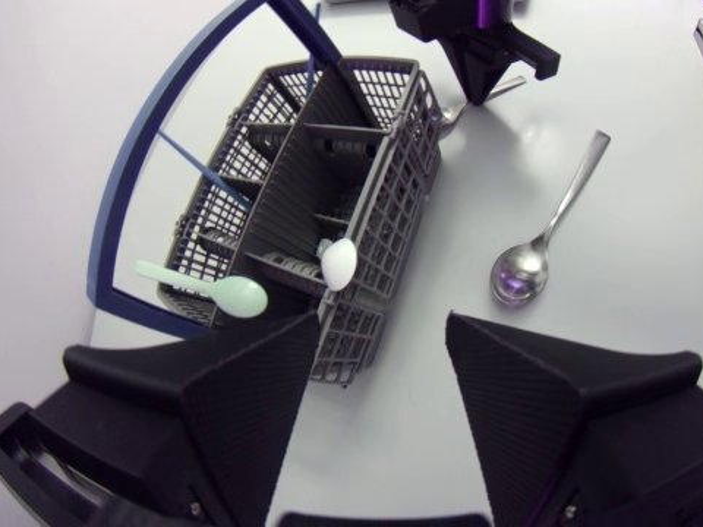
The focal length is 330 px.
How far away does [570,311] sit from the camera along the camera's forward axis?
219 mm

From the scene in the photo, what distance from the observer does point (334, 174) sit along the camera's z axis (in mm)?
267

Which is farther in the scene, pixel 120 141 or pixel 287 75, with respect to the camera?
pixel 120 141

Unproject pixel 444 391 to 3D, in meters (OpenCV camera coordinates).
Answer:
(0.072, 0.104, 0.244)

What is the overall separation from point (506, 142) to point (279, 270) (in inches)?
9.14

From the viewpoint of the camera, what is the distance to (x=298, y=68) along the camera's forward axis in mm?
246

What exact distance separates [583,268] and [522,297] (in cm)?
6.7

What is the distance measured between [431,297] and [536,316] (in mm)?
89

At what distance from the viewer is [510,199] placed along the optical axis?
10.22 inches

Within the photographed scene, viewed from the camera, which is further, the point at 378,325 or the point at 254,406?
the point at 378,325

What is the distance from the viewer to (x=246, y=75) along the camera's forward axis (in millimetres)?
464

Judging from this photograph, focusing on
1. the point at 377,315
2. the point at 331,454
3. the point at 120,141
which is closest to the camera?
the point at 377,315

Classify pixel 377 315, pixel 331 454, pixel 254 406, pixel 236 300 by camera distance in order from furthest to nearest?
pixel 331 454 → pixel 377 315 → pixel 236 300 → pixel 254 406

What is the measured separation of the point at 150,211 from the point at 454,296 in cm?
47.5

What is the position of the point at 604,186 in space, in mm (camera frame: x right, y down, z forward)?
(222, -65, 226)

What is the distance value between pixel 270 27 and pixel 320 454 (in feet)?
2.18

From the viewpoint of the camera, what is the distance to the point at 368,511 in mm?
238

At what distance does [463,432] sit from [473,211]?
0.612 ft

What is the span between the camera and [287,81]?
0.27 metres

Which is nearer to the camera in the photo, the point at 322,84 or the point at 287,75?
the point at 322,84

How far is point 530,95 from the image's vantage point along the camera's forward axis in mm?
273

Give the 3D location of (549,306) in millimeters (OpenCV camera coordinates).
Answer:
(155, 37, 227)

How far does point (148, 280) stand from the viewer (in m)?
0.42
